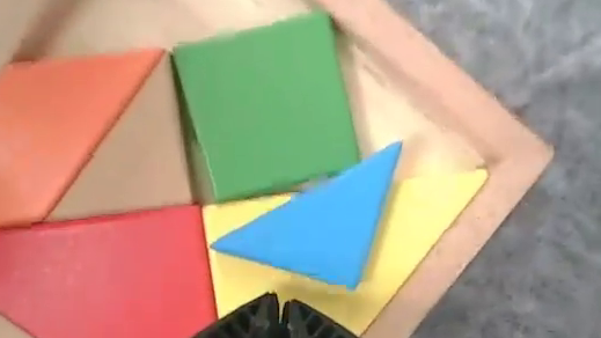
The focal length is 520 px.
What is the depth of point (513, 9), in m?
0.13
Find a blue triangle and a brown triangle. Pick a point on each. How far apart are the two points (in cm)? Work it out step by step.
Blue triangle: pixel (321, 230), depth ≈ 12.1 cm
Brown triangle: pixel (137, 164), depth ≈ 12.0 cm
Difference in the image plane ≈ 4.5 cm
Depth difference = 12.1 − 12.0 = 0.1 cm
Total distance = √(difference in the image plane² + depth difference²) = √(4.5² + 0.1²) = 4.5 cm
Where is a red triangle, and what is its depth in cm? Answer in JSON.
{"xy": [90, 287], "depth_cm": 12.3}
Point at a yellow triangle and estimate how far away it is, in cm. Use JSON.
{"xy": [431, 210], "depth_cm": 12.7}
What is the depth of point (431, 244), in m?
0.13
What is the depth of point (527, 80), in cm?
13.1
